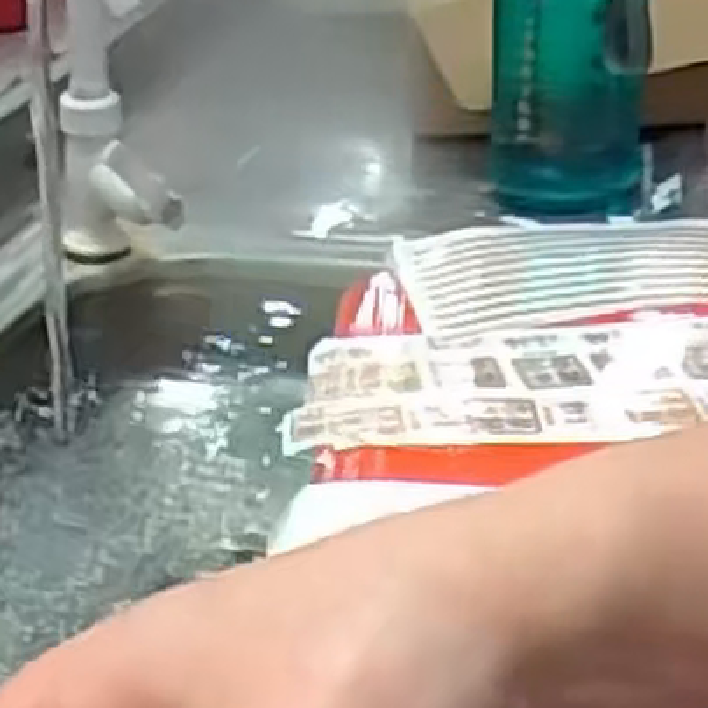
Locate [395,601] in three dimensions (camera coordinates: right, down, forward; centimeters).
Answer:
(0.7, 4.2, 22.7)

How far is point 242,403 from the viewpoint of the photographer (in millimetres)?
716

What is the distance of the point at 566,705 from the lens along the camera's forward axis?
247 mm

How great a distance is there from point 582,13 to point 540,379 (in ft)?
1.02

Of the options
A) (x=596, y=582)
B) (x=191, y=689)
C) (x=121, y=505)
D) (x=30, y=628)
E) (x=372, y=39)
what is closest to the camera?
(x=191, y=689)

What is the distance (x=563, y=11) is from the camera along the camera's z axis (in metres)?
0.84

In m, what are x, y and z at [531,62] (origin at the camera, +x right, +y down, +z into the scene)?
(0.108, -0.178, 0.853)

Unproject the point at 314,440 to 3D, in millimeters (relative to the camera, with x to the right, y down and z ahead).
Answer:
(-17, 38, 587)

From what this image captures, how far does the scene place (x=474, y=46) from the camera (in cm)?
95.6

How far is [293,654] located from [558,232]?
0.64m

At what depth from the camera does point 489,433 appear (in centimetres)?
59.0

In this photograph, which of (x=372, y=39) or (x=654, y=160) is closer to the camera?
(x=654, y=160)

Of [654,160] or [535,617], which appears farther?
[654,160]

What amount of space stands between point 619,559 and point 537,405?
0.37 metres

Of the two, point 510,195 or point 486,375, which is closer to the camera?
point 486,375

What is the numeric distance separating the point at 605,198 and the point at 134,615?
68.6 cm

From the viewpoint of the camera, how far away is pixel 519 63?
33.63 inches

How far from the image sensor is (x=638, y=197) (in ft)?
2.88

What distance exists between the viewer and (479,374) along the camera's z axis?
63.9cm

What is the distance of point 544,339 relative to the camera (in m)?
0.67

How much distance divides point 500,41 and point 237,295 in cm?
22.5

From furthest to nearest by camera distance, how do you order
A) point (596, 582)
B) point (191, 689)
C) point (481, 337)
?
point (481, 337) → point (596, 582) → point (191, 689)

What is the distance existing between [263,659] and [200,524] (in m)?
0.37
